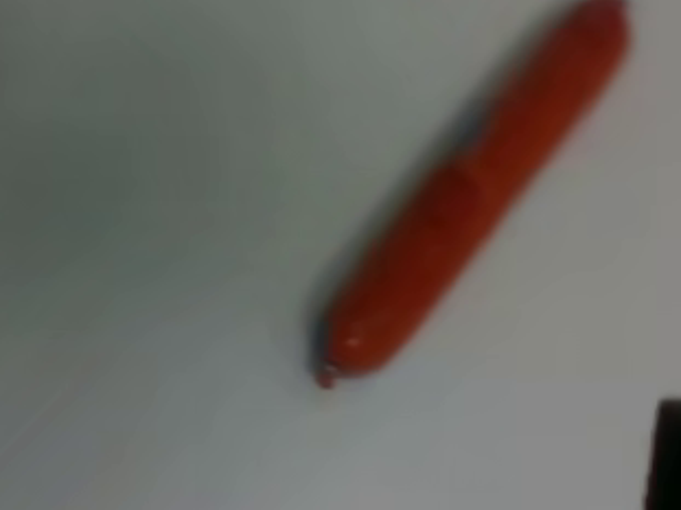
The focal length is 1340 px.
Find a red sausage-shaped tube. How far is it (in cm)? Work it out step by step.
Location: (452, 215)
Endpoints: (441, 167), (503, 216)
Apparent size = √((503 - 441)² + (216 - 167)²) = 79 px
True size ≈ 2.4 cm
Distance from the camera = focal length × true size / apparent size = 1340 × 2.4 / 79 = 40.7 cm
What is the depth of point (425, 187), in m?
0.42
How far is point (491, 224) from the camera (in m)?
0.42
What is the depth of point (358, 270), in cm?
41.5
